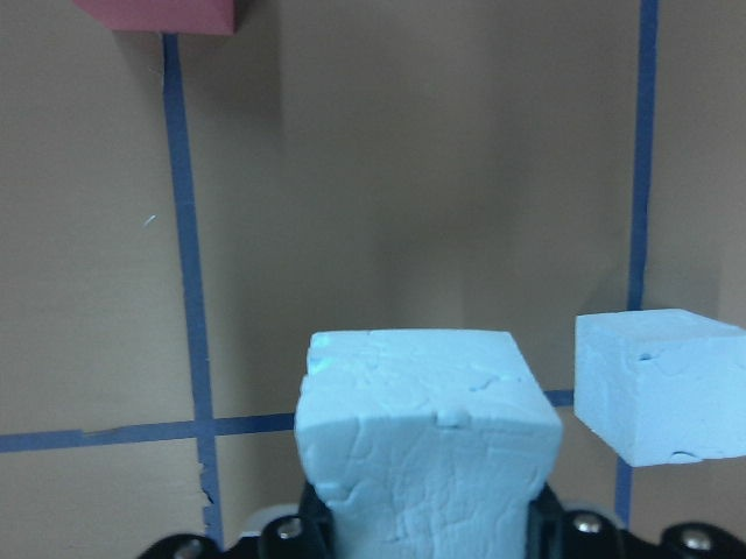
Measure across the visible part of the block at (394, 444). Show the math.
True size ≈ 5.8 cm
Edges: (297, 444), (558, 444)
Size in the image = 558 − 297 = 261 px
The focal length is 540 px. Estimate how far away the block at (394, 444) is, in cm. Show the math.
Depth = focal length × true size / size in the image = 540 × 5.8 / 261 = 12.0 cm
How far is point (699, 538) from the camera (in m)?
0.104
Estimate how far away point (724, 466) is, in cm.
32.5
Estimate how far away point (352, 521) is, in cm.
12.2
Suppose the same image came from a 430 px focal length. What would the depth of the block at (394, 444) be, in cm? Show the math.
Depth = focal length × true size / size in the image = 430 × 5.8 / 261 = 9.6 cm
